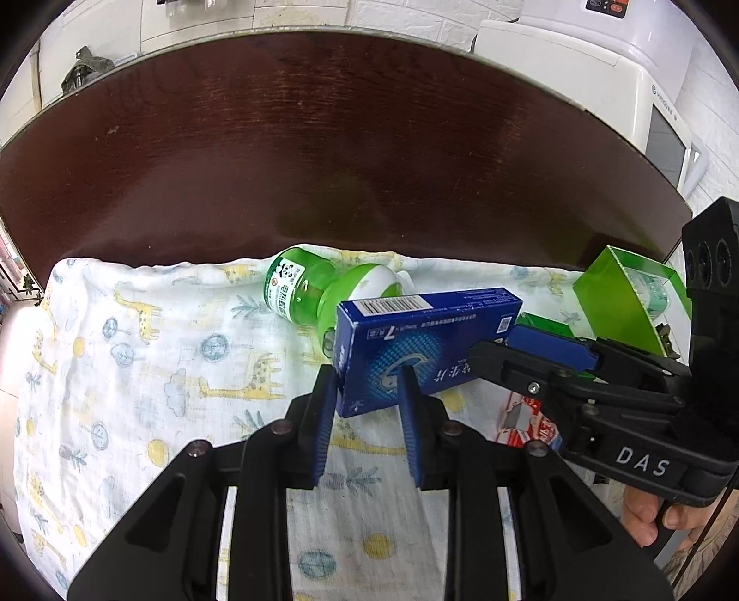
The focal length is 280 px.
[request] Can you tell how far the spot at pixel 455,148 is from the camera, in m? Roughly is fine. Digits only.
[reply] 0.14
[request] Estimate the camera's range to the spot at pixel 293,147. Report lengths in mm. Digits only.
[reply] 128
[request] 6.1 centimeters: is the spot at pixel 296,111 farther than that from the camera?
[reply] Yes
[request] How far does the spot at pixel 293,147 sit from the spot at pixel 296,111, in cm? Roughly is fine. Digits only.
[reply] 2
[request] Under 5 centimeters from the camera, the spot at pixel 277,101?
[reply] No
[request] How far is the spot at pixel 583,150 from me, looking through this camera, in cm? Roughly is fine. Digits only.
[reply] 13
